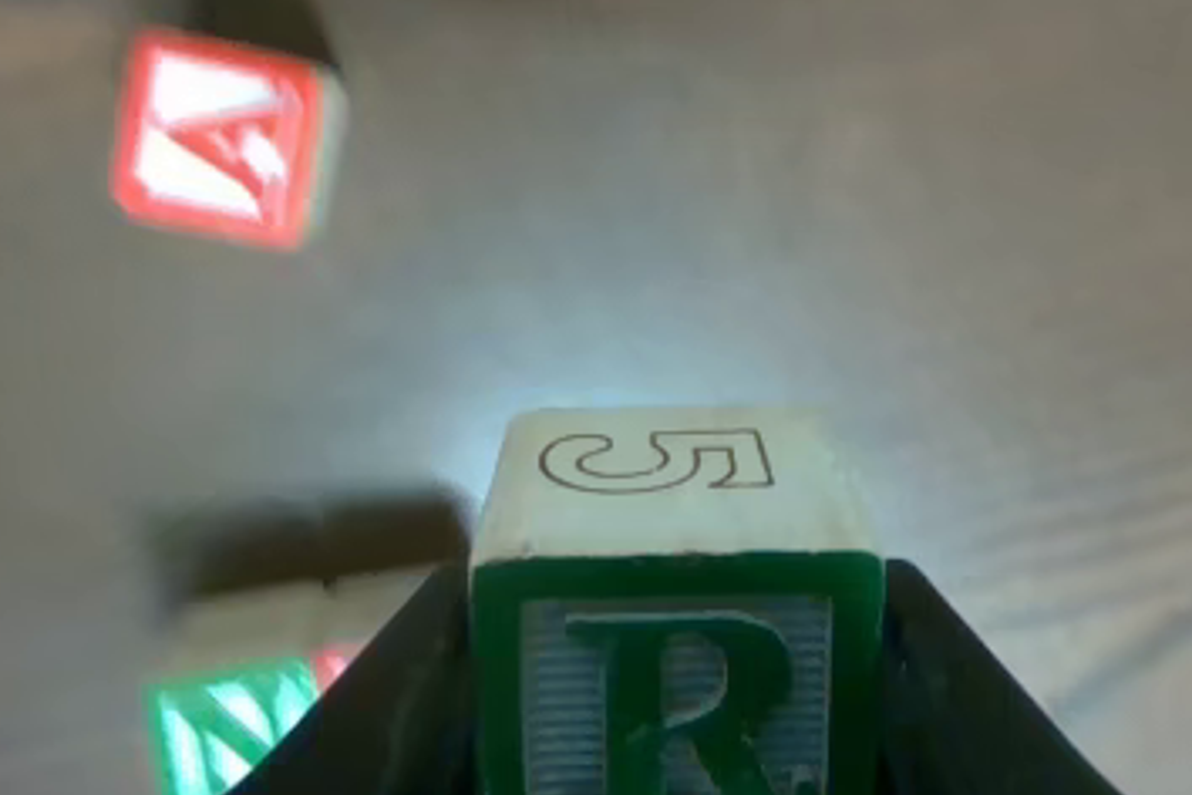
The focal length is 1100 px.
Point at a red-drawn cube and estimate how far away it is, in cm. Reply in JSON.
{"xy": [230, 106], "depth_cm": 17.9}
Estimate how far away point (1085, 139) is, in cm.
23.6
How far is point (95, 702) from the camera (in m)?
0.22
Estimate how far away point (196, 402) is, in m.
0.21
